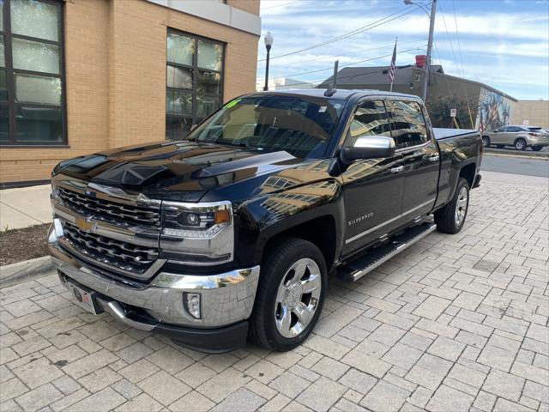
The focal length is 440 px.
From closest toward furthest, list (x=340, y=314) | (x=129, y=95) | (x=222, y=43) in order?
(x=340, y=314)
(x=129, y=95)
(x=222, y=43)

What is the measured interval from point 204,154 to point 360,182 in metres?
1.39

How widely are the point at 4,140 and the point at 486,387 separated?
27.2ft

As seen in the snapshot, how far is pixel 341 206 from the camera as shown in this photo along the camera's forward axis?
12.0 feet

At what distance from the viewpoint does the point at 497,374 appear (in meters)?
3.20

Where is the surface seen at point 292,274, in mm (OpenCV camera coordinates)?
(131, 509, 3301)

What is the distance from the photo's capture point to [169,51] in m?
10.4

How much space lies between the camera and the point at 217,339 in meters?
2.76

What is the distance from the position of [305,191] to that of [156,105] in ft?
24.9

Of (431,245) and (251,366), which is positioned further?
(431,245)

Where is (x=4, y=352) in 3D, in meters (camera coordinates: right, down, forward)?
(-2.00, 1.09, 3.28)

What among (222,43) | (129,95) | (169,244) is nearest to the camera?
(169,244)

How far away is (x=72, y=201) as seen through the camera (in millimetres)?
3254

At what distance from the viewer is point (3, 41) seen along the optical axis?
7699 mm

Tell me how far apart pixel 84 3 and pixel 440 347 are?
28.5 ft

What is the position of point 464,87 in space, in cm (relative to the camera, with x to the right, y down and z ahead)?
(1896, -1186, 4409)

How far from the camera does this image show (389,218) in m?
4.55

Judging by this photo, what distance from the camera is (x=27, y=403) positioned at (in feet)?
8.95

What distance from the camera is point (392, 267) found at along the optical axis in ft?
17.6

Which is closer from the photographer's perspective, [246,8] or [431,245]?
[431,245]

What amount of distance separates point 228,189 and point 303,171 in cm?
80

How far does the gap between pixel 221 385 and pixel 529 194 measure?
10684mm

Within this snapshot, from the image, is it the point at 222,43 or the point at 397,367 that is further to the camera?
the point at 222,43
